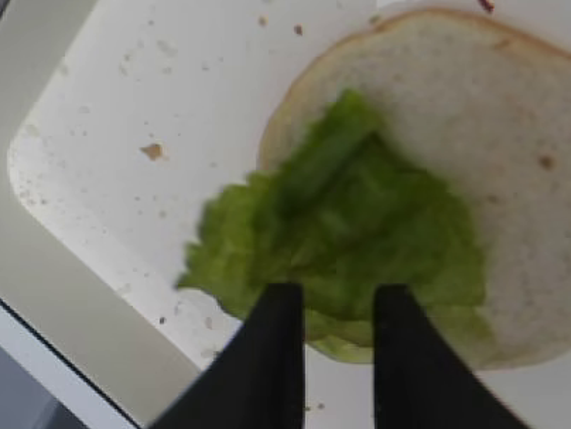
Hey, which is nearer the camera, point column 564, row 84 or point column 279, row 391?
point column 279, row 391

